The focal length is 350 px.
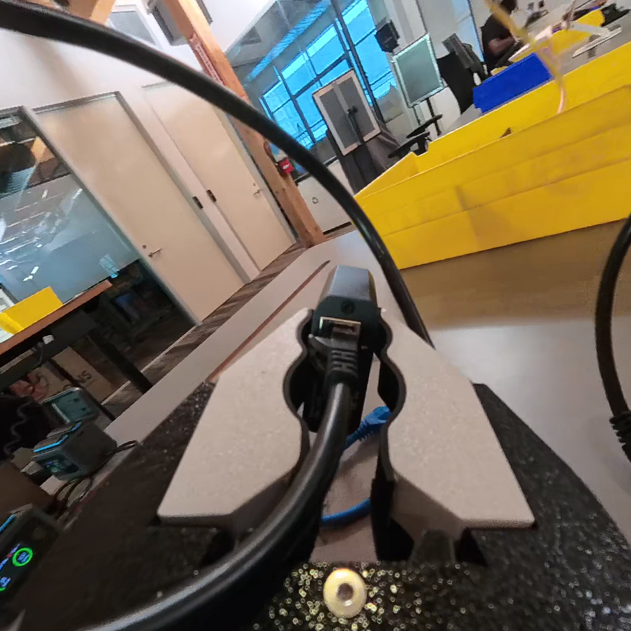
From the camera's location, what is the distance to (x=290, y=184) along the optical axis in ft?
12.55

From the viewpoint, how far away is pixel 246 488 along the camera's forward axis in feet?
0.21

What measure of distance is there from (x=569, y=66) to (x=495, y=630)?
203.2cm

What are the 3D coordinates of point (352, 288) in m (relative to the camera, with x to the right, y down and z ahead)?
(0.014, -0.008, 0.125)

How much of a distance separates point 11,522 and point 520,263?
0.49 m

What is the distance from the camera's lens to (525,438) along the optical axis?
7.2cm

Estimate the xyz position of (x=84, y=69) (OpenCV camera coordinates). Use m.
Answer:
(-2.259, -2.391, 3.954)

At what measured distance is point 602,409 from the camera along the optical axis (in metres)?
0.16

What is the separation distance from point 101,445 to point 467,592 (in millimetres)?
492

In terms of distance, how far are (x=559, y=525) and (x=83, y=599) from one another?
0.08m

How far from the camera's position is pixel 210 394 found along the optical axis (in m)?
0.09

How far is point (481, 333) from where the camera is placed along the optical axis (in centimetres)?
26.5

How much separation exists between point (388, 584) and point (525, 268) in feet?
1.08

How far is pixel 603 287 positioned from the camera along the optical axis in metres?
0.15

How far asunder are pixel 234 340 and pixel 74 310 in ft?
4.22

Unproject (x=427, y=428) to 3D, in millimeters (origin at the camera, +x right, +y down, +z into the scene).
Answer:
(25, 26, 76)

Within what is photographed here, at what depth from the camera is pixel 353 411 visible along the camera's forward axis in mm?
104

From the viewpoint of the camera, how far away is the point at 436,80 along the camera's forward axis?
242.0 cm
